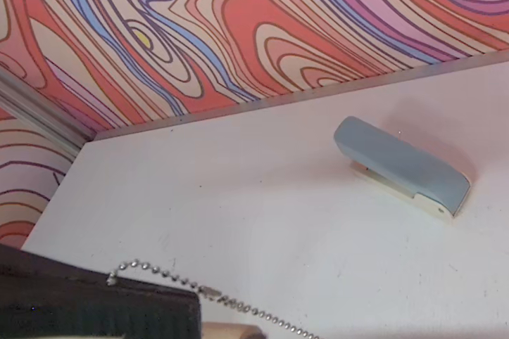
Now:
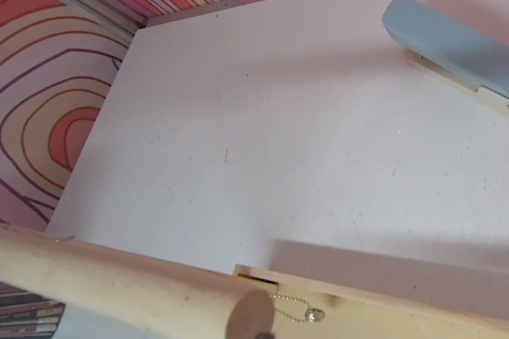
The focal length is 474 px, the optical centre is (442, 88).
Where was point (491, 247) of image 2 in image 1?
[425, 336]
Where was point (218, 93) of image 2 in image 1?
[169, 203]
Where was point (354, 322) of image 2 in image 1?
out of view
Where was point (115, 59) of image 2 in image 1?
[57, 172]
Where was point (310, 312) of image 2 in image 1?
out of view
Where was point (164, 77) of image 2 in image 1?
[111, 188]
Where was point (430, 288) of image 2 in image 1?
out of view
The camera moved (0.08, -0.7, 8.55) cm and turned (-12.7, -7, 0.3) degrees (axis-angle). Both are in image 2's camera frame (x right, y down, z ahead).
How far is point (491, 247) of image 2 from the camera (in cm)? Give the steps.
In image 1: (425, 336)
Lens distortion: small, but non-square pixels can throw off triangulation
Estimated depth ≈ 36.4 cm
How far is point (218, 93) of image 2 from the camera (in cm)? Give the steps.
In image 1: (169, 203)
Lens distortion: small, but non-square pixels can throw off triangulation
Estimated depth ≈ 60.0 cm
